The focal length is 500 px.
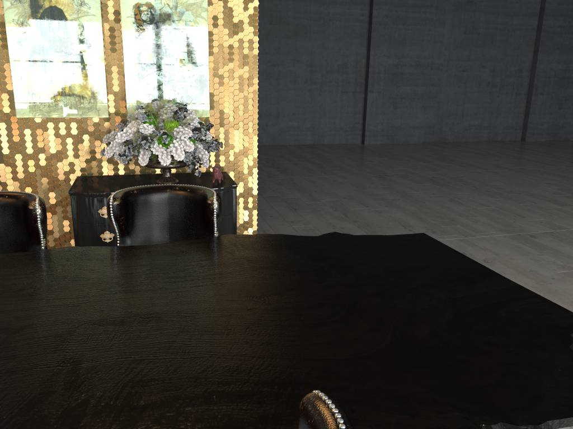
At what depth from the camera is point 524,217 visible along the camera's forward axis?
6.03 meters

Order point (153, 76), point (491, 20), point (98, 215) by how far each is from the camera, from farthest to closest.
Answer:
point (491, 20), point (153, 76), point (98, 215)

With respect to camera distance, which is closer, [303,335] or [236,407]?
[236,407]

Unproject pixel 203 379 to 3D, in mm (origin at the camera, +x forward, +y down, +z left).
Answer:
(1164, 398, 194)

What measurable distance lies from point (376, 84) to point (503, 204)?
19.8ft

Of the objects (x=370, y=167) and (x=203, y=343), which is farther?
(x=370, y=167)

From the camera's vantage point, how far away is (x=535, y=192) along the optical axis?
290 inches

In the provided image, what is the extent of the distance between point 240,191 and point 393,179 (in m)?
4.05

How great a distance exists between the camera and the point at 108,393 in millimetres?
1104

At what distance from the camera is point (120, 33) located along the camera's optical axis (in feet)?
13.5

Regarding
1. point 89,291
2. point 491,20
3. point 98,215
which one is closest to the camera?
point 89,291

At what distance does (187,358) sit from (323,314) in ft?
1.44

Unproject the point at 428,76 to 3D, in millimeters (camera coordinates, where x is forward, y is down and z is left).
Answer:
(12222, -3287, -3508)

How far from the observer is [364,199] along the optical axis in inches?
265

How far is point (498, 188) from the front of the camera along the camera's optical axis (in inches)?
300

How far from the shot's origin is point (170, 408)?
3.47ft

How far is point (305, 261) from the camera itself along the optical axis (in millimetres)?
1916

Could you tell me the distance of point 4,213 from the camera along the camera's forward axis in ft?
7.01

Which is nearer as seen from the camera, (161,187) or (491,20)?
(161,187)

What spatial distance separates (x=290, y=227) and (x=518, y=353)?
4.17 metres

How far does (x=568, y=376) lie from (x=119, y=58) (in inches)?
157

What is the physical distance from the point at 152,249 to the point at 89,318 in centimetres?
59

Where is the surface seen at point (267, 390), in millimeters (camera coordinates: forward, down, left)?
(1128, 411, 44)
